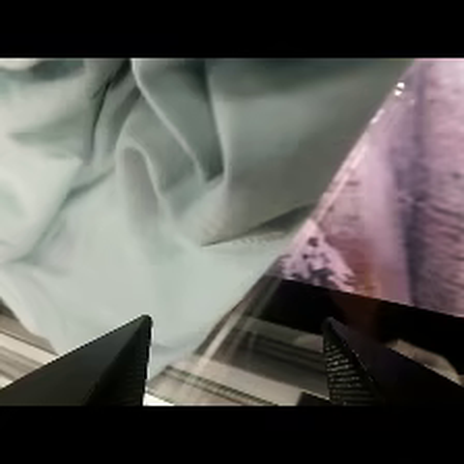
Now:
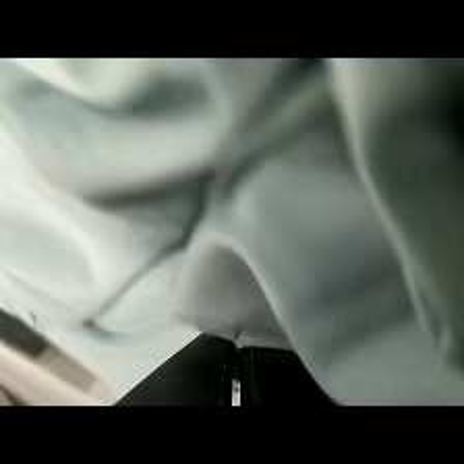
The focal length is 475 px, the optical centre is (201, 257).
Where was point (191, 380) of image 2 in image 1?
on the gripper
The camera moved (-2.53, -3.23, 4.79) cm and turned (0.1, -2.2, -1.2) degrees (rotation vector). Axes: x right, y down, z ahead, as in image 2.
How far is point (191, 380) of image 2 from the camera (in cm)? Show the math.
In image 1: it moves with the camera, so can't triangulate
Depth by eye ≈ 11.2 cm
